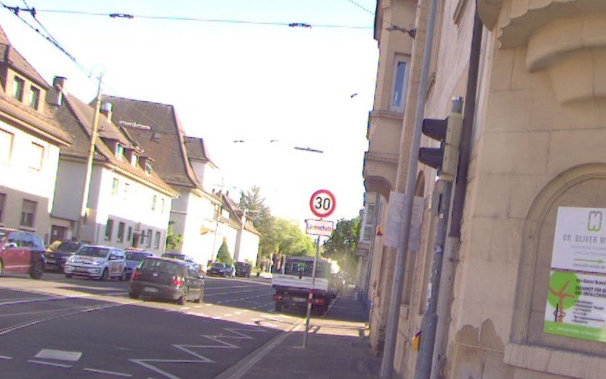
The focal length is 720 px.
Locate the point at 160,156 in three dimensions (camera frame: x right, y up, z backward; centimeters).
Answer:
(-1457, 310, -8071)

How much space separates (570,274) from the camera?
223 inches

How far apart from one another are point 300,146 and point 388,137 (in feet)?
86.6

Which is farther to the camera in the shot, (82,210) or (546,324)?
(82,210)

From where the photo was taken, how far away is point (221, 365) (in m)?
11.3

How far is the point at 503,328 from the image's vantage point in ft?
19.4

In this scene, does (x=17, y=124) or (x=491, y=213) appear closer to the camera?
(x=491, y=213)

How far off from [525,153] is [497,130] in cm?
35

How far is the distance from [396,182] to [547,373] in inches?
420

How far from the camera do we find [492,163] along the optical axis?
247 inches

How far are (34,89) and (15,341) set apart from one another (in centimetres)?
3336

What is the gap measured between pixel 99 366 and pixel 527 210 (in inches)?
239

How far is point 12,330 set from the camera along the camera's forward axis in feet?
40.3

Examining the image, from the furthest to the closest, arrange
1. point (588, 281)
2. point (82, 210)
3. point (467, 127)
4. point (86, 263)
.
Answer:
point (82, 210) → point (86, 263) → point (467, 127) → point (588, 281)

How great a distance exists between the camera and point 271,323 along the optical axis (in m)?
21.8

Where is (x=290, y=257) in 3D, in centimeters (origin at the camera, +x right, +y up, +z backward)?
(-44, -281, -3127)

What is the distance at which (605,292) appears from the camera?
5402 millimetres

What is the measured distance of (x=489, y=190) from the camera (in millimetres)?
6260

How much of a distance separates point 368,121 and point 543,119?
1097 cm

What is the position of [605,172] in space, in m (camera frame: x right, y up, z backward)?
(2.42, 0.15, -5.53)

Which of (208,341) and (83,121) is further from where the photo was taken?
(83,121)

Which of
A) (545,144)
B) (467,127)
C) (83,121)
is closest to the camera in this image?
(545,144)

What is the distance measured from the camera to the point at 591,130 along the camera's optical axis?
560cm
